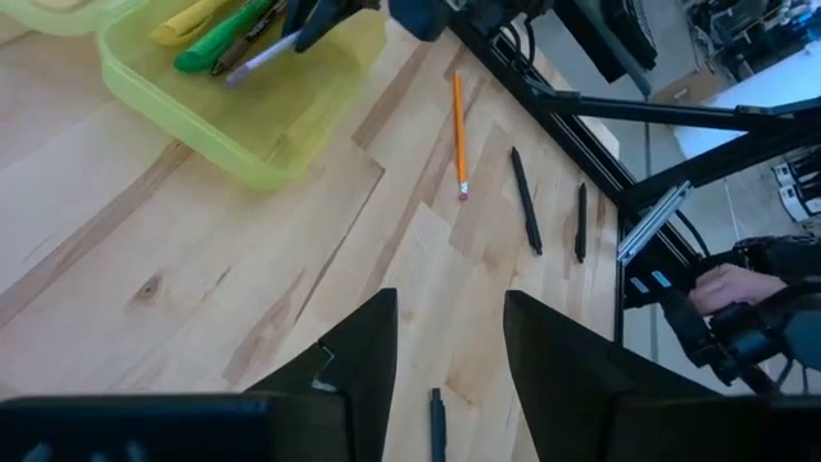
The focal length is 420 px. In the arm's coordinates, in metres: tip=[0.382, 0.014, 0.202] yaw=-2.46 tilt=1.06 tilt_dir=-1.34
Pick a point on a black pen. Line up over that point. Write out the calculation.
Black pen: at (438, 406)
Where the gripper would land: (229, 406)
Error right in the picture ≈ 0.151 m
Error up in the picture ≈ 0.015 m
Picture right, in the arm's axes = (cos(yaw), sin(yaw)) = (cos(-2.46), sin(-2.46)) = (-0.777, -0.630)
Picture up, in the arm's axes = (-sin(yaw), cos(yaw)) = (0.630, -0.777)
Move = error right × picture right + error up × picture up = 0.151 × (-0.777, -0.630) + 0.015 × (0.630, -0.777) = (-0.108, -0.107) m
Goal = tip + move = (0.382, 0.014) + (-0.108, -0.107) = (0.274, -0.093) m
Distance to move = √((-0.108)² + (-0.107)²) = 0.152 m
Lined up to begin with (within 0.02 m)? 0.152 ≥ 0.02, so no
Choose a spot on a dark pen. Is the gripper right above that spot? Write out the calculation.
Dark pen: at (240, 45)
Where the gripper would land: (229, 406)
Error right in the picture ≈ -0.060 m (measured in the arm's xy plane; from this camera angle, the point appears right of the landing spot)
Error up in the picture ≈ 0.257 m
Picture right, in the arm's axes = (cos(yaw), sin(yaw)) = (cos(-2.46), sin(-2.46)) = (-0.777, -0.630)
Picture up, in the arm's axes = (-sin(yaw), cos(yaw)) = (0.630, -0.777)
Move = error right × picture right + error up × picture up = -0.060 × (-0.777, -0.630) + 0.257 × (0.630, -0.777) = (0.209, -0.162) m
Goal = tip + move = (0.382, 0.014) + (0.209, -0.162) = (0.591, -0.148) m
Distance to move = √(0.209² + (-0.162)²) = 0.264 m
Lined up (within 0.02 m)? 0.264 ≥ 0.02, so no
